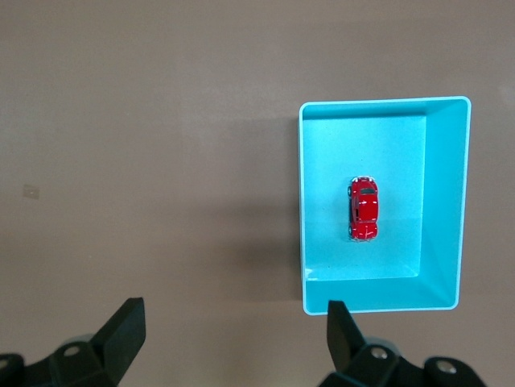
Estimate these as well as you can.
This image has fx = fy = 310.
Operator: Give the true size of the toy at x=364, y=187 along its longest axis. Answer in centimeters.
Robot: 10.8 centimetres
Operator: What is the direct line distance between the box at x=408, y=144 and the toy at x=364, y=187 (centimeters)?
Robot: 11.4 centimetres
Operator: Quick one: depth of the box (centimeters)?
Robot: 53.5 centimetres
